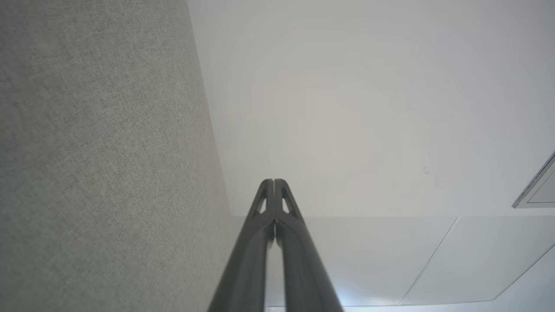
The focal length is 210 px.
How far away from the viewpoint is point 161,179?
22.2 centimetres

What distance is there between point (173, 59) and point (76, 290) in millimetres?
240

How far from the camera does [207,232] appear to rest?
1.171 feet

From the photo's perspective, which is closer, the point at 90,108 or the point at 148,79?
the point at 90,108

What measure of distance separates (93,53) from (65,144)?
0.067m

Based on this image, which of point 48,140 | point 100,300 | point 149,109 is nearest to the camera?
point 48,140

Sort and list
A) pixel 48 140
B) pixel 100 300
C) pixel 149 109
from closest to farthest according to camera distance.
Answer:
pixel 48 140
pixel 100 300
pixel 149 109

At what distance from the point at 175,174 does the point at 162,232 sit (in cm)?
6.5

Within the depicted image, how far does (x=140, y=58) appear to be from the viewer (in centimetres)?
19.3

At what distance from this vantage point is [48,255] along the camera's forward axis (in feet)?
0.376

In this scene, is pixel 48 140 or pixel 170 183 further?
pixel 170 183

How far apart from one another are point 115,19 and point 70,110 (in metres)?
0.088

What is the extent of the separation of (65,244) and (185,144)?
0.557 ft

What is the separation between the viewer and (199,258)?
1.049 ft

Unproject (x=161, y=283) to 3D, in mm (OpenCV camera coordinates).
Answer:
(-124, 149, 223)

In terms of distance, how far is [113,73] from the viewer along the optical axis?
6.34 inches

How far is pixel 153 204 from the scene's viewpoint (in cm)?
20.7

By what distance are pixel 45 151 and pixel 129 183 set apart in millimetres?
69

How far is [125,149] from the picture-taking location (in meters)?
0.171

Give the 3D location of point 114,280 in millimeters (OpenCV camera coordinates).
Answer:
(-128, 106, 160)

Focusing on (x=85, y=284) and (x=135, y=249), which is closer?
(x=85, y=284)

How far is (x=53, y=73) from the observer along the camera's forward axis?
0.117m

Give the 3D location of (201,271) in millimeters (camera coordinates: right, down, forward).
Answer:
(-118, 196, 328)
